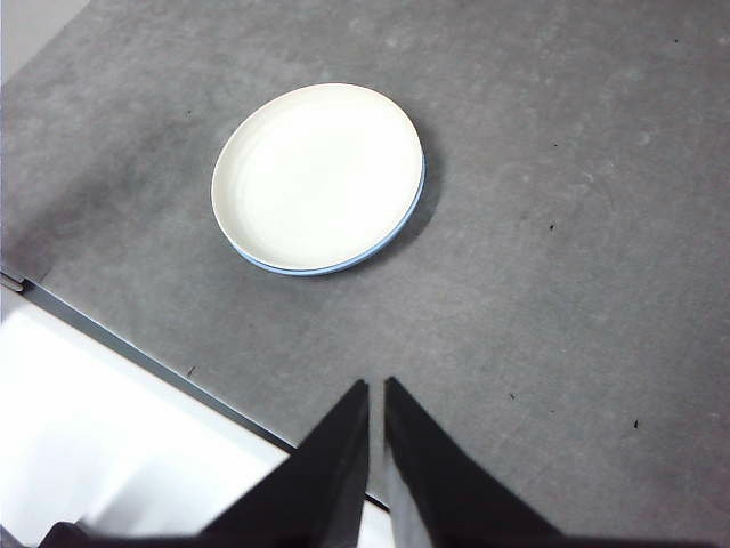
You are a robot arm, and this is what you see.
Give me the depth of the spot at column 660, row 102. I need it in millimeters. 469 mm.
What's the depth to the spot at column 472, row 126? I need it in millimeters. 504 mm.
Compute the norm of the vector from the spot at column 473, row 392 to the spot at column 54, row 525. I need it in millimeters. 340 mm.
Distance of the spot at column 152, row 356 from the lens? I need it in millimeters. 461 mm.
Find the distance between the spot at column 552, row 403 and the camera. I need it in millimeters. 368 mm.
So how far away from us is the spot at column 473, row 392 in this picture? I need it in millimeters. 384 mm.
